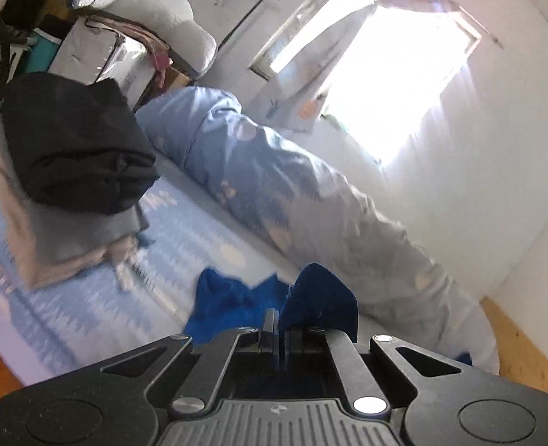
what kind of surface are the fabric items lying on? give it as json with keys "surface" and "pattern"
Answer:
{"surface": "bed-like surface with a fabric cover", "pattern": "pale blue with a darker blue print"}
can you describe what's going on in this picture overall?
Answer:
a black gripper reaches in from the bottom of the frame, with crumpled dark blue fabric at its jaws. around it there's a long bundle of pale patterned bedding and a stack of folded fabric with a black piece on top. bright light comes in from the upper right.
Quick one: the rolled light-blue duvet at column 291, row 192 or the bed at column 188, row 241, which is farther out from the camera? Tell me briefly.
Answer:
The rolled light-blue duvet lies farther out.
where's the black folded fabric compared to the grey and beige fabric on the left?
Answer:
the black folded fabric is on top of the grey and beige fabric.
